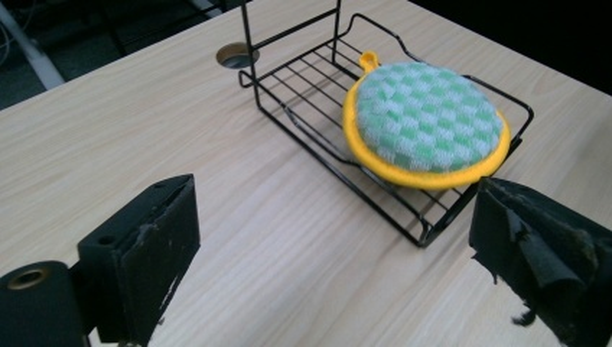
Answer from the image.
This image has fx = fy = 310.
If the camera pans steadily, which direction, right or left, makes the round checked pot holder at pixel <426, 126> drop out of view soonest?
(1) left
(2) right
1
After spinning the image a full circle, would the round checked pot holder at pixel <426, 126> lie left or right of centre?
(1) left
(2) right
2
